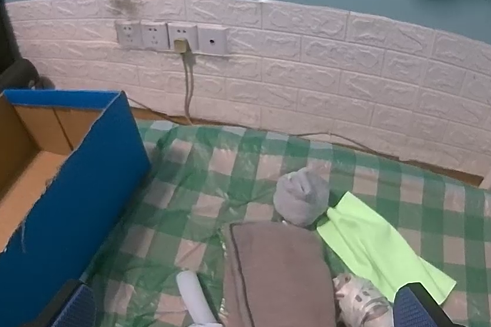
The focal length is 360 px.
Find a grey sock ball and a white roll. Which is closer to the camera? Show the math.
Grey sock ball: at (301, 196), depth ≈ 37.0 cm
White roll: at (193, 292), depth ≈ 33.4 cm
Comparison: 33.4 < 37.0
Closer: white roll
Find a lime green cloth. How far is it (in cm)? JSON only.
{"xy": [380, 242], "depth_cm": 37.1}
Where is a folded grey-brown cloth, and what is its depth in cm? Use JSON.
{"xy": [280, 303], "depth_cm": 29.0}
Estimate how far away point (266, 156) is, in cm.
45.0
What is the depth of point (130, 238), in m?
0.369
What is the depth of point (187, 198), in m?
0.416
